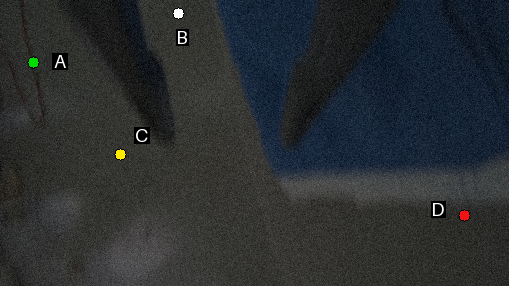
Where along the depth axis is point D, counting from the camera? 16.2 centimeters
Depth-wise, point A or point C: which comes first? point C
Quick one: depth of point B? 78.2 centimeters
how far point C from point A 72.1 centimeters
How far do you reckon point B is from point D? 81.0 centimeters
